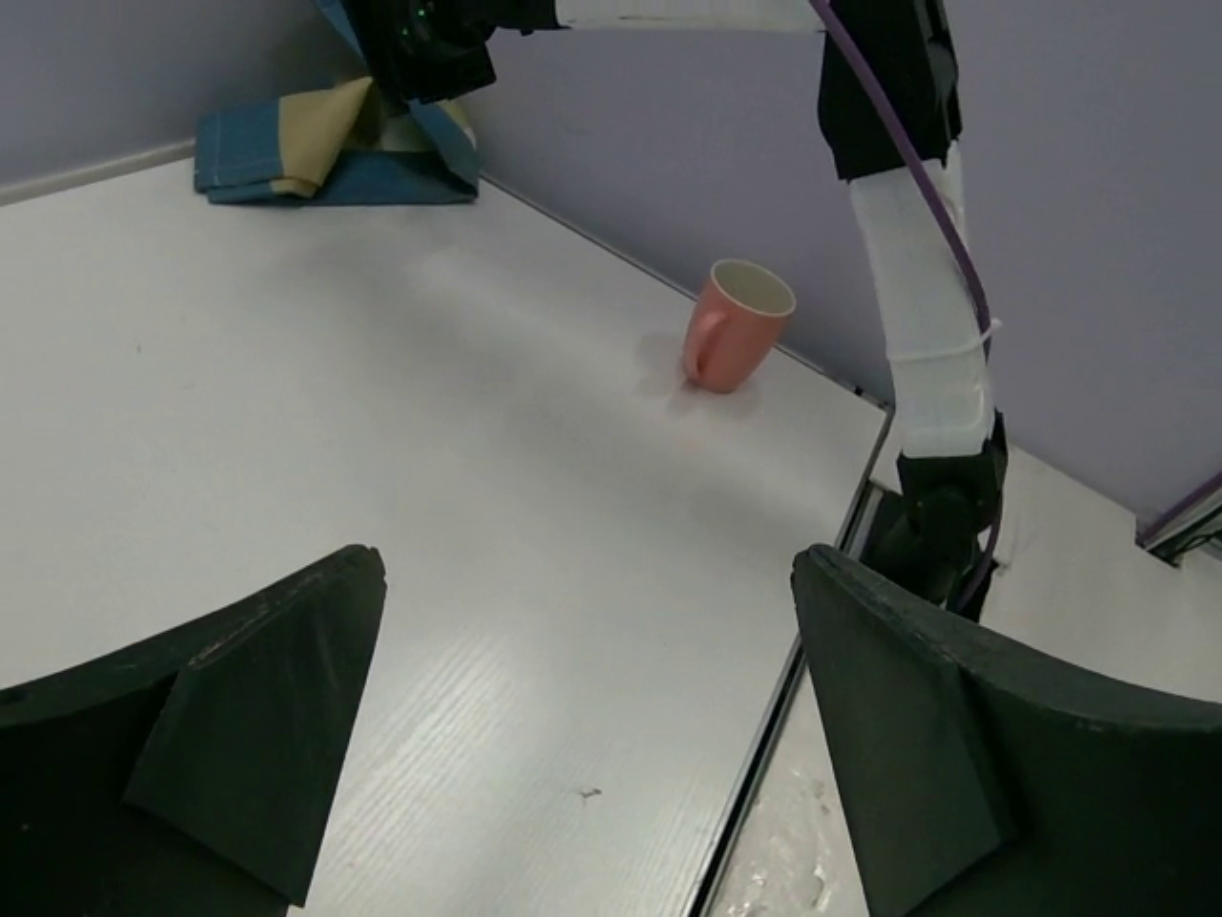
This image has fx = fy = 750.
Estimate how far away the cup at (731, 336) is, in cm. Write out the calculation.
True size ~ 12.1 cm
Endpoints: (709, 389), (762, 268)
Size in the image = sqrt((762 - 709)**2 + (389 - 268)**2) = 132 px
Depth = focal length * true size / size in the image = 750 * 12.1 / 132 = 68.8 cm
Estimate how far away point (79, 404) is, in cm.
47.3
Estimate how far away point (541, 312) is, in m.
0.707
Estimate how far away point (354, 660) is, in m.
0.132
